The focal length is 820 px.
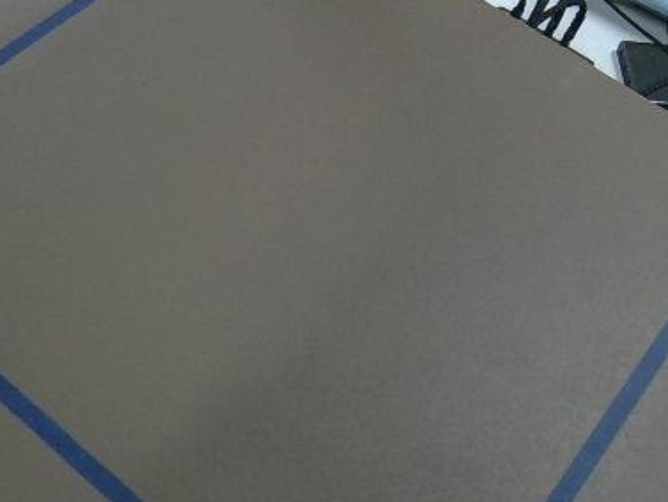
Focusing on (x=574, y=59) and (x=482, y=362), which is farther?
(x=574, y=59)

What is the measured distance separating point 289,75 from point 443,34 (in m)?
0.11

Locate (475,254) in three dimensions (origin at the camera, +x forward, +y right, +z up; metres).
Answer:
(0.460, 0.078, -0.002)

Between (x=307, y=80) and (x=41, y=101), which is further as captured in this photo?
(x=307, y=80)

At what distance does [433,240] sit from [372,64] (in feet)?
0.43

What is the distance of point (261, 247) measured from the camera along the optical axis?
44.1cm

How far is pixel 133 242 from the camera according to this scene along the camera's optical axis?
0.43 m

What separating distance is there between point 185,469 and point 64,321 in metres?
0.10

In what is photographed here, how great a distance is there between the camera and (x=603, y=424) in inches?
16.41

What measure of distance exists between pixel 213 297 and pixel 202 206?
0.187 feet

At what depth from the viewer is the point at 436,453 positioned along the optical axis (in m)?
0.40

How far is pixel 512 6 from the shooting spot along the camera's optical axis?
0.72m

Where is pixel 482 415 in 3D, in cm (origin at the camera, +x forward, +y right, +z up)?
(40.9, 7.4, -8.2)

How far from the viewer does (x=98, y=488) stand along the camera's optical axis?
36.0 cm

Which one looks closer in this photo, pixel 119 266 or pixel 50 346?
pixel 50 346

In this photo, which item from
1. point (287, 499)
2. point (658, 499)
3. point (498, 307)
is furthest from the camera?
point (498, 307)

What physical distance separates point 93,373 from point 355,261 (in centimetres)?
15.0

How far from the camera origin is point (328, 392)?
0.40m

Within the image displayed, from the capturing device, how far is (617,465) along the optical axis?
40.6 centimetres

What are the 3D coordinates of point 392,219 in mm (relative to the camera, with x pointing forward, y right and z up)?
(464, 32, 18)

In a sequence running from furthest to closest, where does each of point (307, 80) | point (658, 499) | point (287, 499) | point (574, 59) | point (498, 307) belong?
point (574, 59)
point (307, 80)
point (498, 307)
point (658, 499)
point (287, 499)

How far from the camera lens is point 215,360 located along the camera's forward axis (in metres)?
0.40

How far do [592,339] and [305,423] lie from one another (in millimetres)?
162
